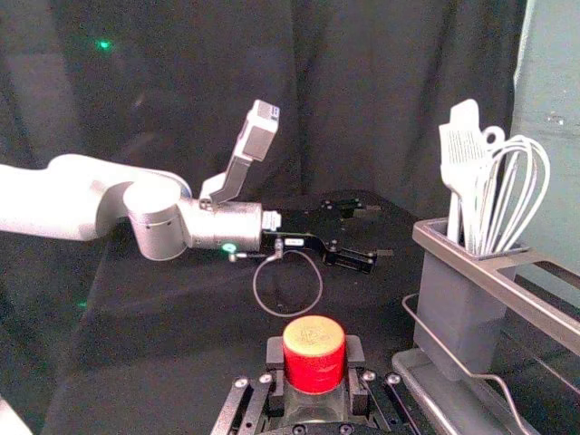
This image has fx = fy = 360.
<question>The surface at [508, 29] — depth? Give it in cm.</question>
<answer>75.1 centimetres</answer>
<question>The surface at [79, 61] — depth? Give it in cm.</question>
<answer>65.9 centimetres</answer>
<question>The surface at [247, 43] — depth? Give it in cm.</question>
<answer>70.4 centimetres</answer>
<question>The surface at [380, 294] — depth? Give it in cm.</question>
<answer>48.9 centimetres</answer>
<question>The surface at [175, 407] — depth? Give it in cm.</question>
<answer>33.2 centimetres</answer>
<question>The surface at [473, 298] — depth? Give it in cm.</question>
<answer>26.7 centimetres</answer>
